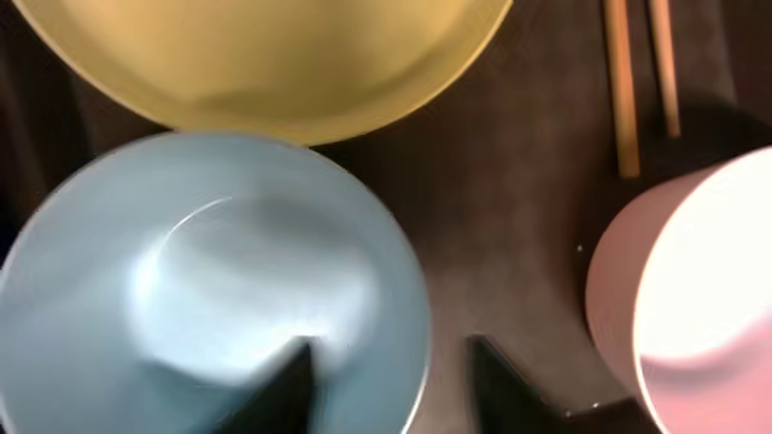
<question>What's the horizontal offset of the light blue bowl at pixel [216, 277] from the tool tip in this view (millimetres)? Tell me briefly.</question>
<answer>Roughly 65 mm left.</answer>
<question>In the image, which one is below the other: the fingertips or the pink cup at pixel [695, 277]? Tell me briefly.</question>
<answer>In the image, the fingertips are below the pink cup at pixel [695, 277].</answer>
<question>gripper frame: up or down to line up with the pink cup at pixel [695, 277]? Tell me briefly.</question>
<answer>Move down.</answer>
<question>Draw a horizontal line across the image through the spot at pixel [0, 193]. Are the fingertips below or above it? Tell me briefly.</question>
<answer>The fingertips appear below the spot at pixel [0, 193] in the image.</answer>
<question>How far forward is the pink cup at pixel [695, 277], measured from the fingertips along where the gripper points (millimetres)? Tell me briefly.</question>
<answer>Roughly 72 mm ahead of the tips.</answer>
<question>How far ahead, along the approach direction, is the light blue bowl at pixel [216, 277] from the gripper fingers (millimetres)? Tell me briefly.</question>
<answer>About 53 mm, forward only.</answer>
